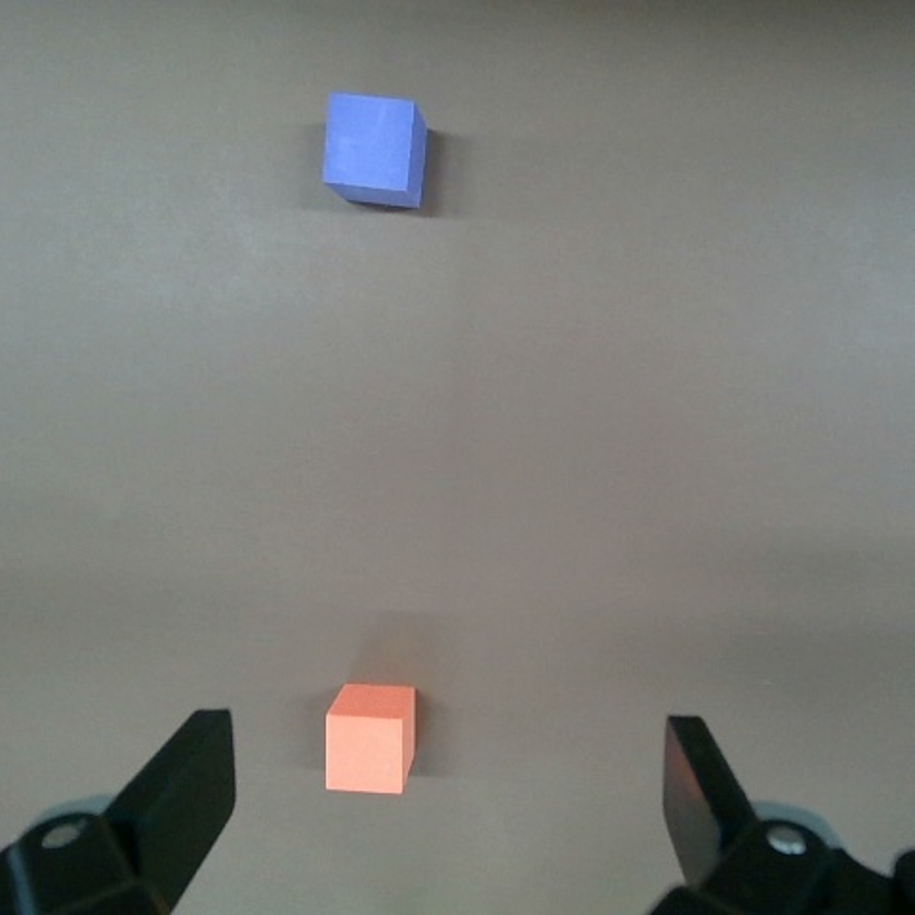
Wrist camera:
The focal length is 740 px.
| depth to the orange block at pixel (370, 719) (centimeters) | 56.8 |
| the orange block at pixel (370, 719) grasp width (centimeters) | 6.8 |
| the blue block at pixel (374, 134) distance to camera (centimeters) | 50.9 |
